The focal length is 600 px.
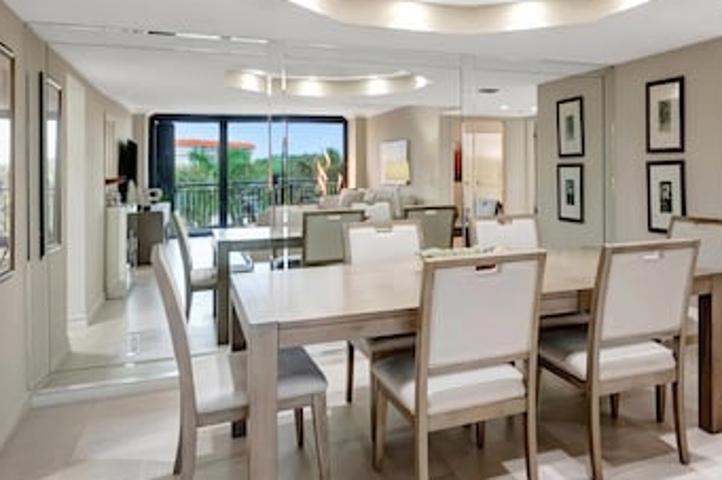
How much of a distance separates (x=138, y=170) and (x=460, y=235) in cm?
259

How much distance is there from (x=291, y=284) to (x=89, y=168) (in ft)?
8.41

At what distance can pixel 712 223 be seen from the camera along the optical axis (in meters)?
3.08

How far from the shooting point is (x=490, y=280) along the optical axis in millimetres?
2256

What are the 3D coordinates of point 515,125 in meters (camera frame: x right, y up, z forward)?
(1.40, 1.03, 5.12)

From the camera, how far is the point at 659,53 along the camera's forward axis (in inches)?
160

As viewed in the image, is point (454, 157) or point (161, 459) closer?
point (161, 459)

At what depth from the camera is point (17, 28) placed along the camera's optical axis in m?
3.48

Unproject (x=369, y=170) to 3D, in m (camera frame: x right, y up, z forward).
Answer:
(0.09, 0.56, 4.67)

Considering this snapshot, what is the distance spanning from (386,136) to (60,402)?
8.89 ft

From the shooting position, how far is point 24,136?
141 inches

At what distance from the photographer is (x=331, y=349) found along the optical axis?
4.74 meters

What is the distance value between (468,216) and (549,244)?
0.95 m

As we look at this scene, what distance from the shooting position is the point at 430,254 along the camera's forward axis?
297cm

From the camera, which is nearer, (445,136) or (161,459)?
(161,459)

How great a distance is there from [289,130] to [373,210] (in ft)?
3.16

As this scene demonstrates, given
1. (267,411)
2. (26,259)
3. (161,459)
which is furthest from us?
(26,259)

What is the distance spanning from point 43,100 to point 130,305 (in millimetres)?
2077

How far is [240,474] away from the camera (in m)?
2.93

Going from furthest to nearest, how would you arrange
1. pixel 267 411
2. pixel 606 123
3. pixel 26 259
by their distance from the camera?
pixel 606 123, pixel 26 259, pixel 267 411

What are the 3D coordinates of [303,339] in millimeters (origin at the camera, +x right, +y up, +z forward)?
(-189, -354, 2334)

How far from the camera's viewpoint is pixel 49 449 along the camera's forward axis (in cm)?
337

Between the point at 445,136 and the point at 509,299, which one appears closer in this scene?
the point at 509,299
